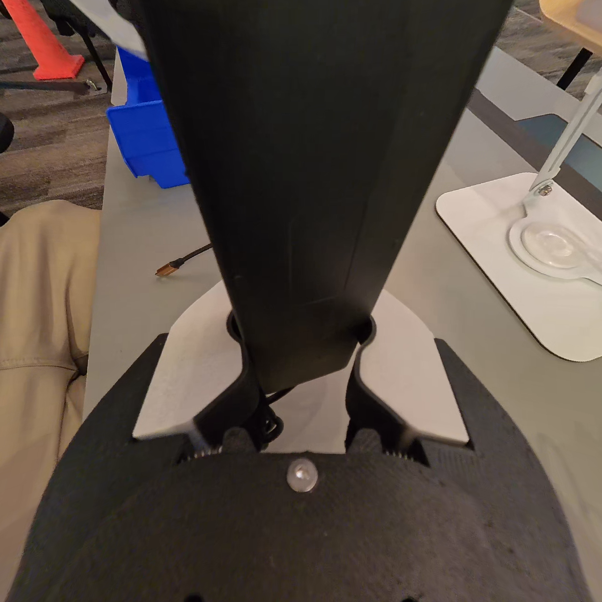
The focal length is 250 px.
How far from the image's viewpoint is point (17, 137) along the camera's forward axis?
158.3 centimetres

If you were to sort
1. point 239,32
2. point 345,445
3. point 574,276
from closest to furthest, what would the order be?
point 239,32 < point 345,445 < point 574,276

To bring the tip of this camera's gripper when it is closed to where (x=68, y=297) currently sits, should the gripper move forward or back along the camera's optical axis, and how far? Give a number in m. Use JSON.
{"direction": "forward", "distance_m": 0.158}

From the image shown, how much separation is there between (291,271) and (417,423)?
49mm

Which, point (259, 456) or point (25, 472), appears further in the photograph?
point (25, 472)

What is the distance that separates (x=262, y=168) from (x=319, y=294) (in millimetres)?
39

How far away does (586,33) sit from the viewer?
178mm

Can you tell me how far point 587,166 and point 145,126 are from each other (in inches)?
22.20

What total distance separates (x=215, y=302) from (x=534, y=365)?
0.923 feet

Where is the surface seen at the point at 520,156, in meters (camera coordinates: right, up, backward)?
(0.313, 0.206, -0.360)

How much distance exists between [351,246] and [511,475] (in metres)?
0.061

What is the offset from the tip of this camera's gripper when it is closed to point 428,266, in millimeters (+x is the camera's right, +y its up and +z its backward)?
(140, 28, -136)

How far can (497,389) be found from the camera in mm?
219

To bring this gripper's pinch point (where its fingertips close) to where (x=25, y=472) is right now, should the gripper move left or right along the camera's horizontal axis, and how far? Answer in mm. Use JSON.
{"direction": "left", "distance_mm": 239}

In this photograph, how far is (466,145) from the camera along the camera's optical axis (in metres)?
0.374

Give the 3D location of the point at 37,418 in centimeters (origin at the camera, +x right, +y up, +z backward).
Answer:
(-24.9, -11.1, -23.9)

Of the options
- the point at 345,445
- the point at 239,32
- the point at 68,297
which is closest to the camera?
the point at 239,32

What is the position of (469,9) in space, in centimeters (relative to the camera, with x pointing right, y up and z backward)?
(2.3, 4.0, -3.5)

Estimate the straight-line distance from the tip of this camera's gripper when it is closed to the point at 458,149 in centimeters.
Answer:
38.8

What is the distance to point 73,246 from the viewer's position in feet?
1.032

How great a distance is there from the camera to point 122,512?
0.144 feet

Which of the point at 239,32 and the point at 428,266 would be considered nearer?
the point at 239,32

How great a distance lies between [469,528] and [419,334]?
0.056 metres

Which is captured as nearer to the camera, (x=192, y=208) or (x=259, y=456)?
(x=259, y=456)

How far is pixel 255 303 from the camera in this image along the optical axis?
0.072 meters

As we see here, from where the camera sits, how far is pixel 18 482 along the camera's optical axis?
215 mm

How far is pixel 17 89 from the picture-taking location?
1.877m
